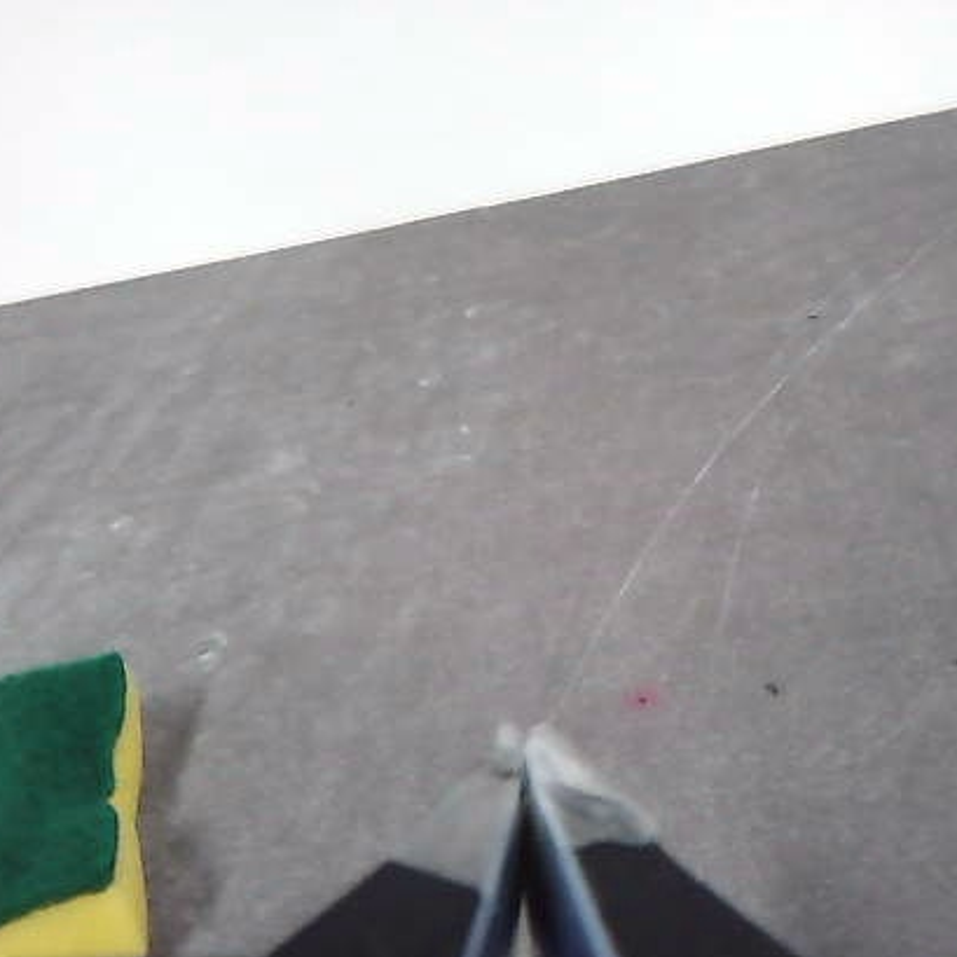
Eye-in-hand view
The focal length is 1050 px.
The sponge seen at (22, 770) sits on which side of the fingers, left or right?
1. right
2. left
2.
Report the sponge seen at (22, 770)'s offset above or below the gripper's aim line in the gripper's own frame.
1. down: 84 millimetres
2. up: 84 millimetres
1.
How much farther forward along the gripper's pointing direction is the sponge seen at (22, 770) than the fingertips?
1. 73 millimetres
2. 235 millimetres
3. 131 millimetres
3.
